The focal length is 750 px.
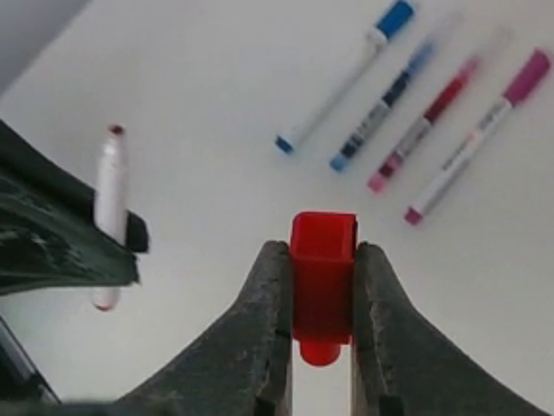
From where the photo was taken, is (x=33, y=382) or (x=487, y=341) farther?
(x=33, y=382)

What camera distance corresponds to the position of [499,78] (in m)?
0.49

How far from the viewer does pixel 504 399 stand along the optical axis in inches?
3.09

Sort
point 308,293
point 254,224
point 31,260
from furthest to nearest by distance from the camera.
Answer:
1. point 254,224
2. point 31,260
3. point 308,293

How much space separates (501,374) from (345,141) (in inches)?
7.86

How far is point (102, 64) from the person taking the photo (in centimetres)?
71.4

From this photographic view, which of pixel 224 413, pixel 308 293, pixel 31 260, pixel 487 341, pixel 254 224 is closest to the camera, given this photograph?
pixel 224 413

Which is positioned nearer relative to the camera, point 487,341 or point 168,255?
point 487,341

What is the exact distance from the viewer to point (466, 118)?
0.48 m

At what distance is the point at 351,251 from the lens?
138 millimetres

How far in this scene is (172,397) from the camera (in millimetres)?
79

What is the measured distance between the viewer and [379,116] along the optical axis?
0.52 m

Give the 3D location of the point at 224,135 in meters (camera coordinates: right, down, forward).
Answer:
(-0.040, -0.056, 0.587)

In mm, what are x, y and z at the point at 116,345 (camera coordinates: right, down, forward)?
(-110, 95, 537)

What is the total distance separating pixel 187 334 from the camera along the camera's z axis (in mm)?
512

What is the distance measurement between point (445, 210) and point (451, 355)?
0.38 metres

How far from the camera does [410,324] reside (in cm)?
10.1

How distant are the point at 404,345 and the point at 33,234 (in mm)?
176

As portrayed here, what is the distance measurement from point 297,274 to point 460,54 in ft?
1.36

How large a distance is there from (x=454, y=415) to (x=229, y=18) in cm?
61.6

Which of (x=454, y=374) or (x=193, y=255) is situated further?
(x=193, y=255)

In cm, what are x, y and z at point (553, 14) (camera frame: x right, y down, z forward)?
(18.8, -13.1, 49.1)

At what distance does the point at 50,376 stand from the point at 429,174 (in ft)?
1.00
